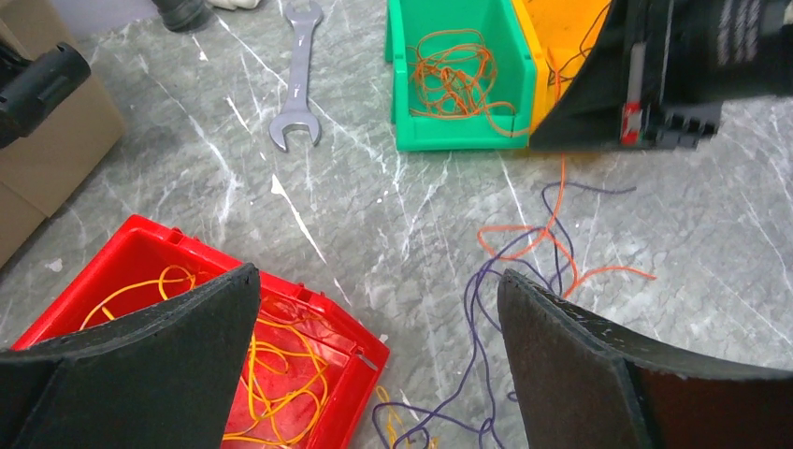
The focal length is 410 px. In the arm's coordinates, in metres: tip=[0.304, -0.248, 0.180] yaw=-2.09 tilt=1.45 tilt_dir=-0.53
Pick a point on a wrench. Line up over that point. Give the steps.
Wrench: at (295, 116)
Spot straight below the gripper: (369, 358)
Offset right in the picture ≈ -0.080 m
Offset up in the picture ≈ 0.233 m
Picture right, in the arm's axes = (cos(yaw), sin(yaw)) = (cos(-2.09), sin(-2.09)) = (-0.496, -0.868)
Picture up, in the arm's axes = (-sin(yaw), cos(yaw)) = (0.868, -0.496)
Move = offset right · picture right + offset up · picture up = -0.080 · (-0.496, -0.868) + 0.233 · (0.868, -0.496) = (0.242, -0.046) m
Target = tip + move = (0.304, -0.248) + (0.242, -0.046) = (0.546, -0.294) m
Length of the move = √(0.242² + (-0.046)²) = 0.246 m
Lined up to begin with (within 0.02 m)? 0.246 ≥ 0.02, so no
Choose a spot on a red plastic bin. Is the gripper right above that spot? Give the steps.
Red plastic bin: at (147, 247)
Spot straight below the gripper: (369, 358)
Offset right in the picture ≈ -0.143 m
Offset up in the picture ≈ 0.057 m
Picture right, in the arm's axes = (cos(yaw), sin(yaw)) = (cos(-2.09), sin(-2.09)) = (-0.496, -0.868)
Picture up, in the arm's axes = (-sin(yaw), cos(yaw)) = (0.868, -0.496)
Move = offset right · picture right + offset up · picture up = -0.143 · (-0.496, -0.868) + 0.057 · (0.868, -0.496) = (0.120, 0.096) m
Target = tip + move = (0.304, -0.248) + (0.120, 0.096) = (0.424, -0.152) m
Length of the move = √(0.120² + 0.096²) = 0.154 m
Lined up (within 0.02 m)? 0.154 ≥ 0.02, so no
